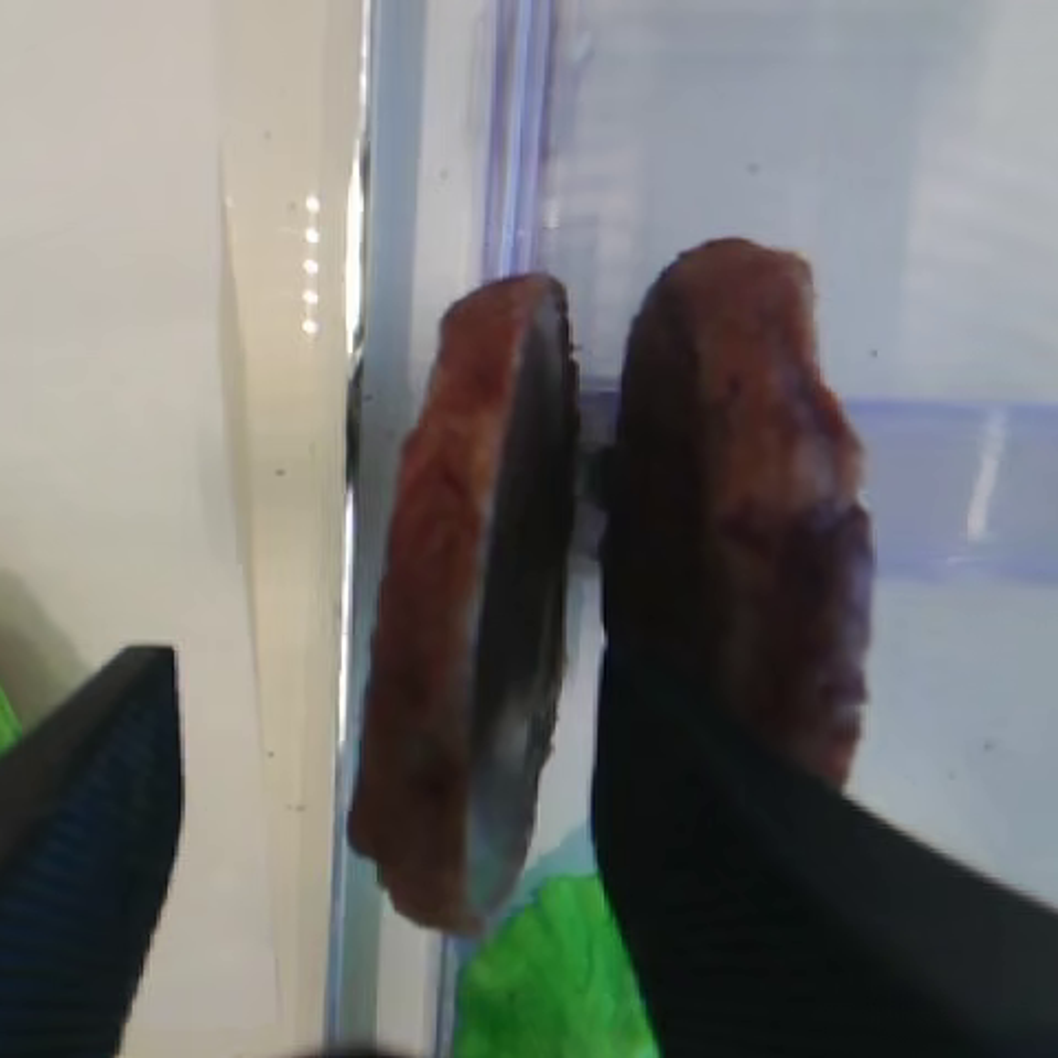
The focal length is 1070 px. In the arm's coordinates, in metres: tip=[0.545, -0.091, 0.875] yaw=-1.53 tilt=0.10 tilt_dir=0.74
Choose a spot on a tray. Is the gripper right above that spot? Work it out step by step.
Tray: at (975, 497)
Going straight down, the gripper lands at: (385, 715)
Offset right in the image ≈ 0.106 m
Offset up in the image ≈ 0.000 m
Image right, in the arm's axes = (cos(yaw), sin(yaw)) = (cos(-1.53), sin(-1.53)) = (0.041, -0.999)
Image up, in the arm's axes = (-sin(yaw), cos(yaw)) = (0.999, 0.041)
Move = offset right × image right + offset up × image up = 0.106 × (0.041, -0.999) + 0.000 × (0.999, 0.041) = (0.004, -0.106) m
Goal = tip + move = (0.545, -0.091) + (0.004, -0.106) = (0.549, -0.197) m
Distance to move = √(0.004² + (-0.106)²) = 0.106 m
Lined up (within 0.02 m)? 0.106 ≥ 0.02, so no
